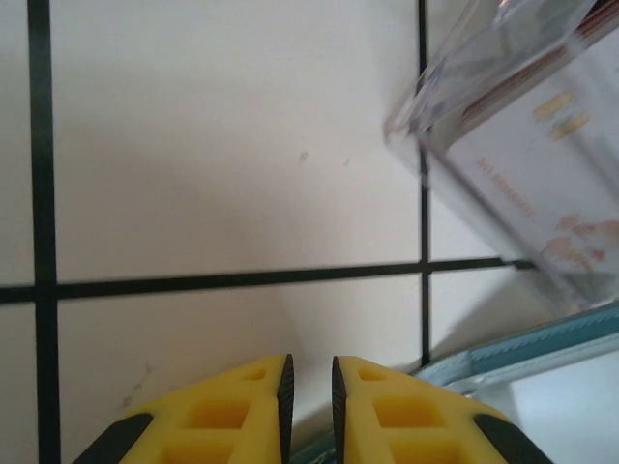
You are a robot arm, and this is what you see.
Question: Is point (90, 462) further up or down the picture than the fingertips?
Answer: down

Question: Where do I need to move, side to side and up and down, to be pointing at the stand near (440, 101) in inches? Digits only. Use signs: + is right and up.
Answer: [+1.6, +2.2]

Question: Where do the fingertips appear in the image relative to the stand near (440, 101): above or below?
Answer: below

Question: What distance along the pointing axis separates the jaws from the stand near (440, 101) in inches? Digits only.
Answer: 2.3

